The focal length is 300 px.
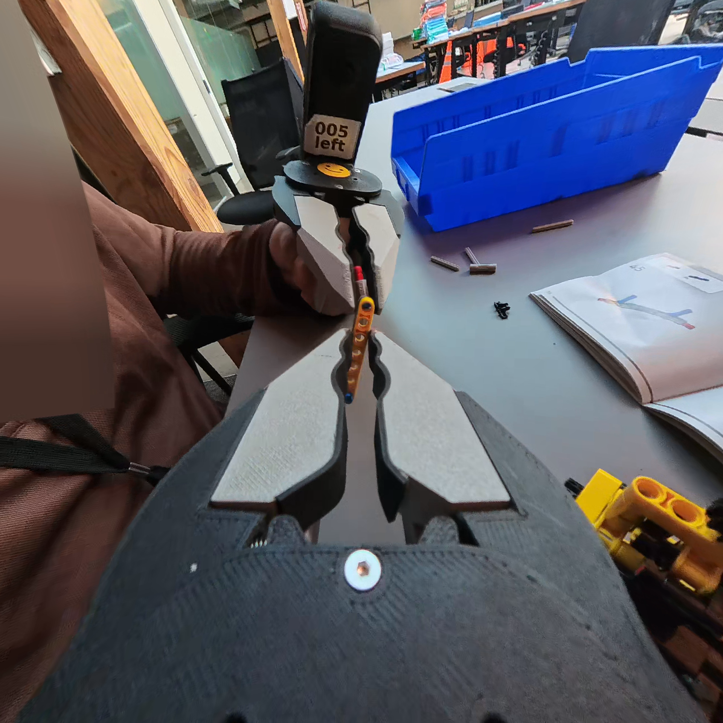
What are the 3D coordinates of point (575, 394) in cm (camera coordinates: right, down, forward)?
(13.3, 2.0, 18.8)

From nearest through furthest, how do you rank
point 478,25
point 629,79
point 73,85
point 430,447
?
point 430,447, point 629,79, point 73,85, point 478,25

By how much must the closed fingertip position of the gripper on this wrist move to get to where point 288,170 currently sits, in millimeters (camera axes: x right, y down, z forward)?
(-52, -123, 65)

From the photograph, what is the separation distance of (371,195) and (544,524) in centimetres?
22.6

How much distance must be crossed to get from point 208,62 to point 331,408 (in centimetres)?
608.2

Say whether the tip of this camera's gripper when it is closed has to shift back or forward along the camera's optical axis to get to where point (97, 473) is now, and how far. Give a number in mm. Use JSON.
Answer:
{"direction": "forward", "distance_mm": 54}

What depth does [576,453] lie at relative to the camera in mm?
165

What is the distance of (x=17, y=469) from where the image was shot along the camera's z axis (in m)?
0.176

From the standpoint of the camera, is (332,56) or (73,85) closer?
(332,56)

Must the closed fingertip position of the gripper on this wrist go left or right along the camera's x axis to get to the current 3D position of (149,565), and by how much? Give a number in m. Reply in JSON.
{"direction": "left", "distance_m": 0.037}

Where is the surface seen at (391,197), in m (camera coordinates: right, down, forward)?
(0.023, -0.127, 0.234)

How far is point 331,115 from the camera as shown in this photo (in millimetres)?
212

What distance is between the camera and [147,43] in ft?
10.322

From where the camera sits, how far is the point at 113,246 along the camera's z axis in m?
0.318

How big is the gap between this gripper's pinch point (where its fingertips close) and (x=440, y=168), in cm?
26.4

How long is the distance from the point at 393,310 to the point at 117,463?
248 mm

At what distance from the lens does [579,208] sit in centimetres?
33.9

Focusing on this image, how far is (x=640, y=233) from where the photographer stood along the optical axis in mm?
283

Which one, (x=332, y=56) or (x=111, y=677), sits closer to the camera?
(x=111, y=677)

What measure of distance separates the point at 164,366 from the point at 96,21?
3.085 feet

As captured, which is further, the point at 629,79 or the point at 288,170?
the point at 629,79

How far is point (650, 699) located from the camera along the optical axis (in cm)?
4.0

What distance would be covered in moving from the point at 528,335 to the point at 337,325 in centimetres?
16.4

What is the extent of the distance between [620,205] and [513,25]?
429.3cm

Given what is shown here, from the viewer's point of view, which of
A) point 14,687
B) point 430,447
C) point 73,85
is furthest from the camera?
point 73,85

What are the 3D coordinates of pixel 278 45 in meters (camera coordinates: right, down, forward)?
(-1.294, -4.920, 4.727)

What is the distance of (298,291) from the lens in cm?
32.8
